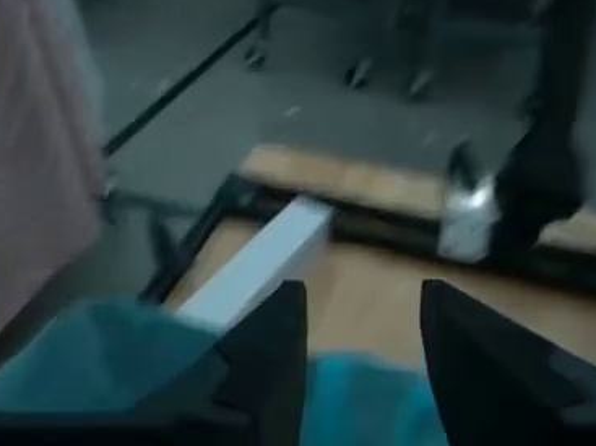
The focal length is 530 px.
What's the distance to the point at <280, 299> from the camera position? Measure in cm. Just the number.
9.5
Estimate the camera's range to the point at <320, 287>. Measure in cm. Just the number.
60.1
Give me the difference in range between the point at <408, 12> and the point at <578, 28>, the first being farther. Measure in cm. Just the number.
261.4
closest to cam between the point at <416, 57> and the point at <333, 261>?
point at <333, 261>
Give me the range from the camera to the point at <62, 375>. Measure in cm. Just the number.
24.4
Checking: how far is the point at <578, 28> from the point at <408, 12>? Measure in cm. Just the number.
285.7
